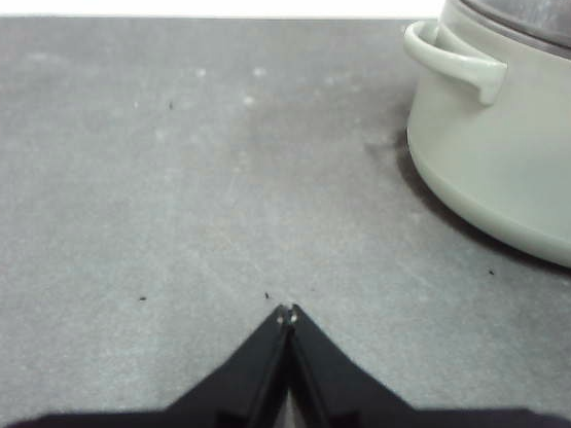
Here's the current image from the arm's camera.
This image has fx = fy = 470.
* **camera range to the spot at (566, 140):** 247 mm
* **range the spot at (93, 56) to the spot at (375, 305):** 457 mm
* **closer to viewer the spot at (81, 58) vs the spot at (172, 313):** the spot at (172, 313)
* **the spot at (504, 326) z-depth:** 271 mm
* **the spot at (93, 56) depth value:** 552 mm
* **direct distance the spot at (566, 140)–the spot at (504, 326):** 109 mm
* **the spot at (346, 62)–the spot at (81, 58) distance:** 309 mm
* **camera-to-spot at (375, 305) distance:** 279 mm
